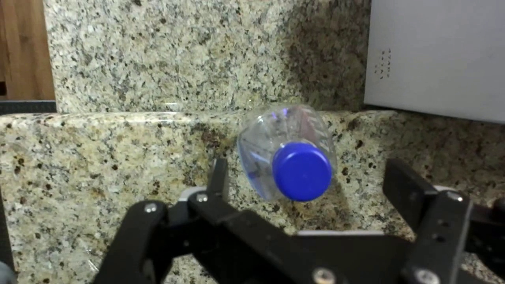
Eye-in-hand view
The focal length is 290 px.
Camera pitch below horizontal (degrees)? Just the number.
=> 81
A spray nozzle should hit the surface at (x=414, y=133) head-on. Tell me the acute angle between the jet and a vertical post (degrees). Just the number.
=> 0
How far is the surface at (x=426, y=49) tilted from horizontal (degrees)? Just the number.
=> 88
